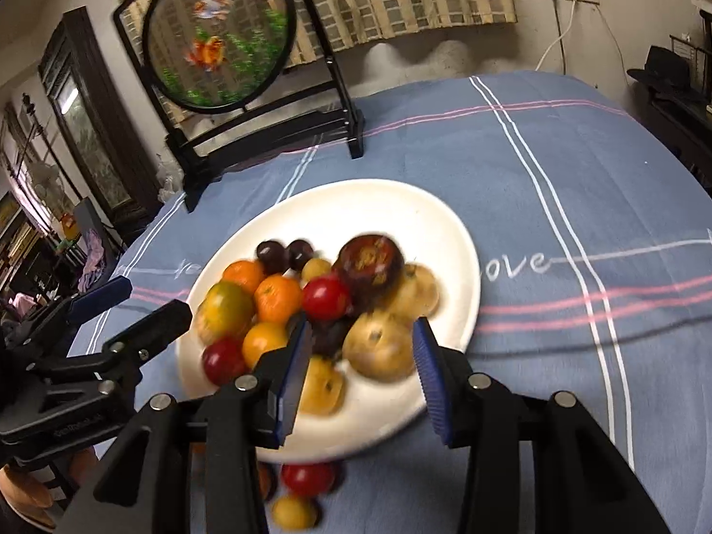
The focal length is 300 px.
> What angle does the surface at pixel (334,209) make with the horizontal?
30 degrees
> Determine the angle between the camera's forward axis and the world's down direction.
45 degrees
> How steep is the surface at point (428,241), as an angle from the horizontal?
36 degrees
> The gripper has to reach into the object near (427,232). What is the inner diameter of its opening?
248 mm
